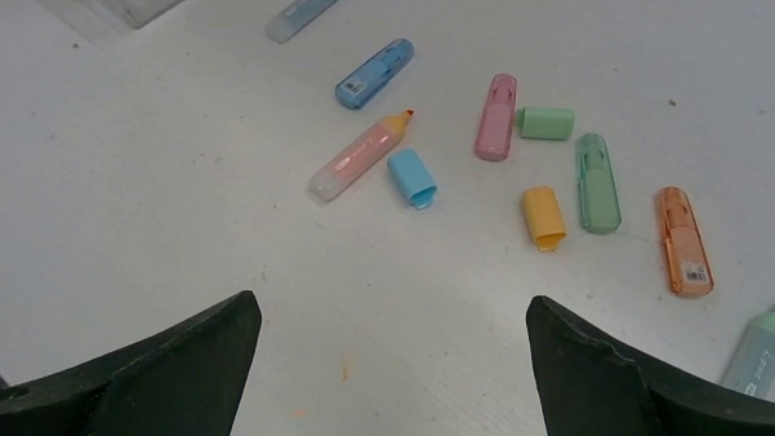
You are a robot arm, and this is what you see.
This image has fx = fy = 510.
How far is the stubby blue cap near (410,176) from the end effector fingertips in centimetres?
About 23.0 centimeters.
Should the end effector go left or right so it's aligned with the blue highlighter near (356,89)?
Left.
how far is the mint marker near (766,341) away from the gripper tips
In centimetres, please.
About 28.8 centimeters.
Need the left-right offset of the pink highlighter near (497,118) wrt the fingertips. In centimetres, please.
Right: 7.1 centimeters.
How much approach distance remains between the fingertips and the blue highlighter near (356,89) in centimetres?
About 28.0 centimeters.
Depth of the pink highlighter near (497,118) from the viewer in centimetres?
About 39.8 centimeters.
